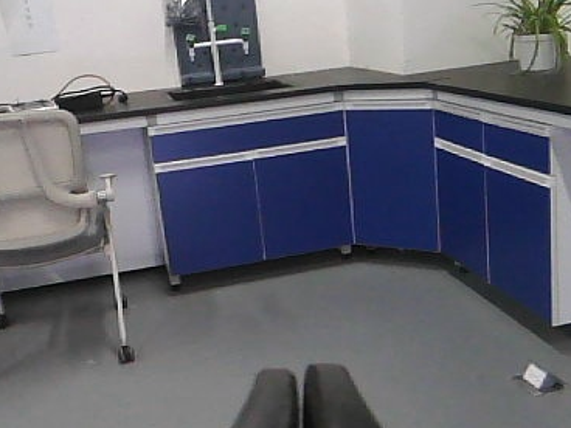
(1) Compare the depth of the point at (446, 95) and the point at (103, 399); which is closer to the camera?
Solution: The point at (103, 399).
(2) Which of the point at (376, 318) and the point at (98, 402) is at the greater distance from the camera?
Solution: The point at (376, 318).
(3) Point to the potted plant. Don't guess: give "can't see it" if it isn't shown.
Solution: (536, 20)
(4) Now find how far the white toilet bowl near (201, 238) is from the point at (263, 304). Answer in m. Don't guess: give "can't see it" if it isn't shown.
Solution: can't see it
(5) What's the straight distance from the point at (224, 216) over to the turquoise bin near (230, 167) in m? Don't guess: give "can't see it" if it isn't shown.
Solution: can't see it
